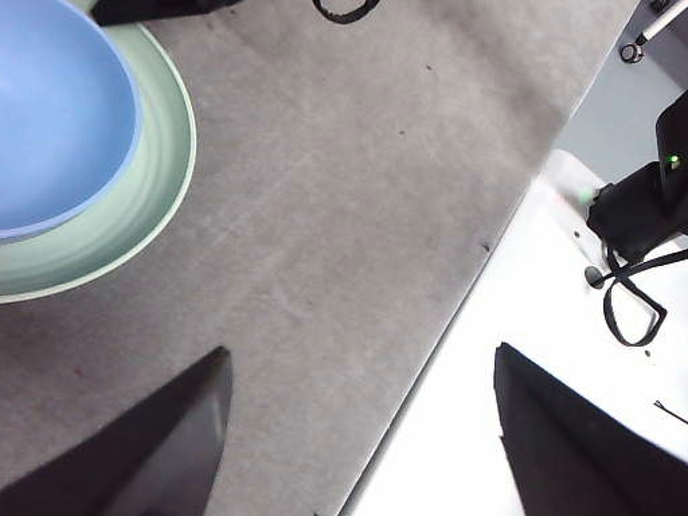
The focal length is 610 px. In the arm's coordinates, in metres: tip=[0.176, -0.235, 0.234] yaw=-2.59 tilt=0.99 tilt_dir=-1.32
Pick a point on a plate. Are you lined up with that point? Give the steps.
Plate: at (161, 168)
Spot straight below the gripper: (183, 504)
Offset right in the picture ~ -0.041 m
Offset up in the picture ~ 0.156 m
Picture right, in the arm's axes = (cos(yaw), sin(yaw)) = (cos(-2.59), sin(-2.59)) = (-0.852, -0.524)
Picture up, in the arm's axes = (-sin(yaw), cos(yaw)) = (0.524, -0.852)
Move = offset right * picture right + offset up * picture up = -0.041 * (-0.852, -0.524) + 0.156 * (0.524, -0.852) = (0.117, -0.111) m
Goal = tip + move = (0.176, -0.235) + (0.117, -0.111) = (0.293, -0.346) m
Length of the move = sqrt(0.117**2 + (-0.111)**2) = 0.161 m
Lined up (within 0.02 m)? 0.161 >= 0.02, so no
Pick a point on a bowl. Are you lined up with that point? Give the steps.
Bowl: at (12, 101)
Spot straight below the gripper: (183, 504)
Offset right in the picture ~ -0.118 m
Offset up in the picture ~ 0.176 m
Picture right, in the arm's axes = (cos(yaw), sin(yaw)) = (cos(-2.59), sin(-2.59)) = (-0.852, -0.524)
Picture up, in the arm's axes = (-sin(yaw), cos(yaw)) = (0.524, -0.852)
Move = offset right * picture right + offset up * picture up = -0.118 * (-0.852, -0.524) + 0.176 * (0.524, -0.852) = (0.193, -0.088) m
Goal = tip + move = (0.176, -0.235) + (0.193, -0.088) = (0.369, -0.323) m
Length of the move = sqrt(0.193**2 + (-0.088)**2) = 0.212 m
Lined up (within 0.02 m)? 0.212 >= 0.02, so no
